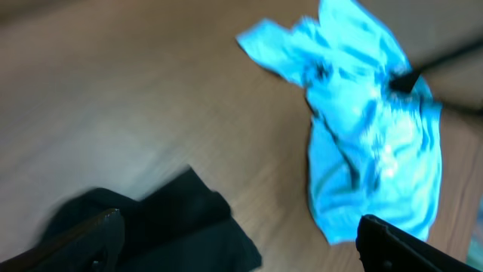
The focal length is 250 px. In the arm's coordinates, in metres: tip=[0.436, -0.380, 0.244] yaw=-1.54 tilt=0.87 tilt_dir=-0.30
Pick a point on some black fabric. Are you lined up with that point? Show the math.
Black fabric: at (186, 237)
Where the gripper would land if it went straight down: (171, 225)
Offset right in the image ~ 0.020 m
Offset up in the image ~ -0.015 m
Image right, in the arm's axes = (cos(yaw), sin(yaw)) = (cos(-1.54), sin(-1.54)) = (0.031, -1.000)
Image up, in the arm's axes = (-sin(yaw), cos(yaw)) = (1.000, 0.031)
Move = offset right * image right + offset up * image up = 0.020 * (0.031, -1.000) + (-0.015) * (1.000, 0.031) = (-0.014, -0.020) m
Goal = tip + move = (0.436, -0.380) + (-0.014, -0.020) = (0.422, -0.400) m
Distance to move = sqrt((-0.014)**2 + (-0.020)**2) = 0.024 m
Lined up (within 0.02 m)? 0.024 >= 0.02, so no
